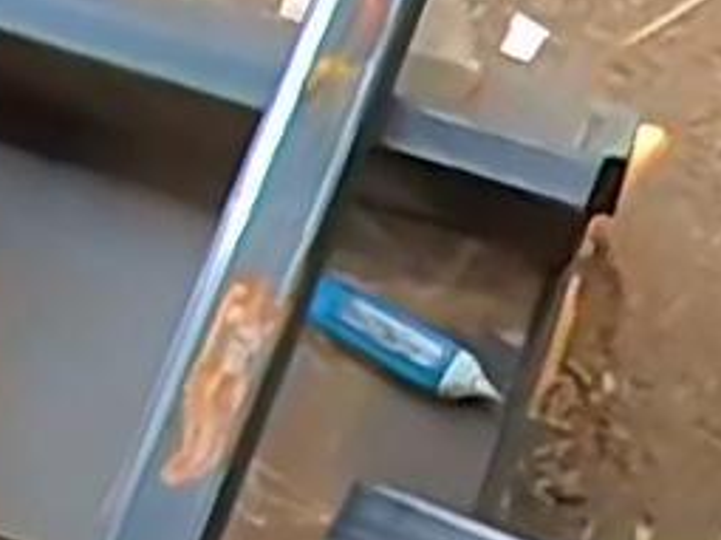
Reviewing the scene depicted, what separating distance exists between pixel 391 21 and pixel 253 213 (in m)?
0.11

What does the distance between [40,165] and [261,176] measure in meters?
0.16

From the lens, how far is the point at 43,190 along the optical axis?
0.82 m

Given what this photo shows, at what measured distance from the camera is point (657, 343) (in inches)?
62.35

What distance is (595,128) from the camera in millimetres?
811

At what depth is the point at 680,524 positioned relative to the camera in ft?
4.99

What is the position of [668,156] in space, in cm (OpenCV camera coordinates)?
(28.9, -10.6, 164.7)

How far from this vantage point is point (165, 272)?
80.6cm

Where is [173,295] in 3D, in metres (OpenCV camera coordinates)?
(-0.085, 0.012, 0.801)

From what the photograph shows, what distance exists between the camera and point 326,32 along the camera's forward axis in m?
0.72

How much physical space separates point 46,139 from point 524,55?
37.58 inches

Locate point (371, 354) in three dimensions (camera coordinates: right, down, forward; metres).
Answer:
(0.005, 0.037, 0.766)

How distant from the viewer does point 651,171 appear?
5.387 ft

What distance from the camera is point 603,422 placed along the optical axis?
154.8 cm

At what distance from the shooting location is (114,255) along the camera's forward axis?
81.0 centimetres
